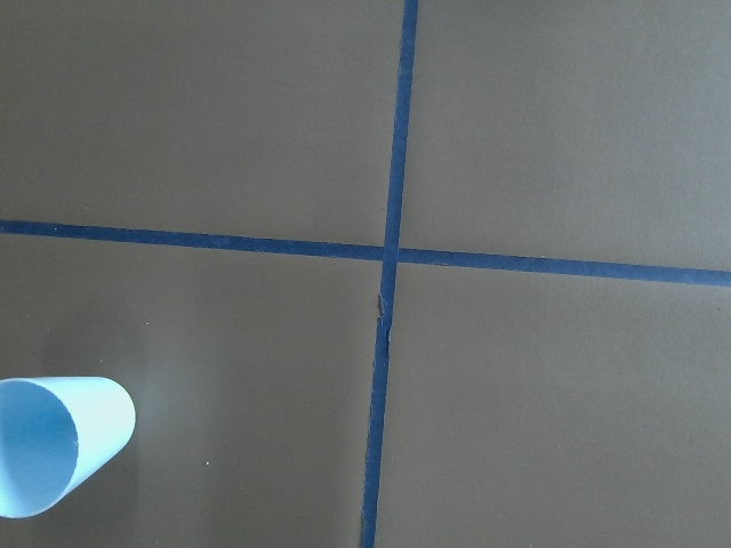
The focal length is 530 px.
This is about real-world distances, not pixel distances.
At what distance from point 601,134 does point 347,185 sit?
179 millimetres

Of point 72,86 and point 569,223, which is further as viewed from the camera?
point 72,86

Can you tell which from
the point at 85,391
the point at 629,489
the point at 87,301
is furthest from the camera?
the point at 87,301

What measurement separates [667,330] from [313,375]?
0.243 m

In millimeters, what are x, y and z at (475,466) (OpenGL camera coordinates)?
(74, -132, -359)

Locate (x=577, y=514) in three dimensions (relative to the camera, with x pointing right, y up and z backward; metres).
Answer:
(0.141, -0.162, -0.353)

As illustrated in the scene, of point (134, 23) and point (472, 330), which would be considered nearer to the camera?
point (472, 330)

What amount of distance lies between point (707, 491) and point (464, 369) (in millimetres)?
178

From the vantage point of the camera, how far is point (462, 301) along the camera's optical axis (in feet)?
1.198

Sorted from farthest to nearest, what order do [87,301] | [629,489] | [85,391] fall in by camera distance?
[87,301]
[629,489]
[85,391]

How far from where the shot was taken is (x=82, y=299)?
0.382m

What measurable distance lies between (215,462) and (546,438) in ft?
0.751

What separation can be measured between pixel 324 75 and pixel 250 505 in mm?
307

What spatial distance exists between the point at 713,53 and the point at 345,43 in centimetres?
25.6

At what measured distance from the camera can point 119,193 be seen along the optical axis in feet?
1.260

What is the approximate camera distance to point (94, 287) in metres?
0.382

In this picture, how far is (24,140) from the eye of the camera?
39.1 centimetres

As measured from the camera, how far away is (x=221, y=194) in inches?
14.94

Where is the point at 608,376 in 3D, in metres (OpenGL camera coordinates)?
(0.163, -0.070, -0.357)

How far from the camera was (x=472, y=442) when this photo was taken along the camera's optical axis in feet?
1.180

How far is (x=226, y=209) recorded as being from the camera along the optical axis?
1.242 ft

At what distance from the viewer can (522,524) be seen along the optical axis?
0.355m
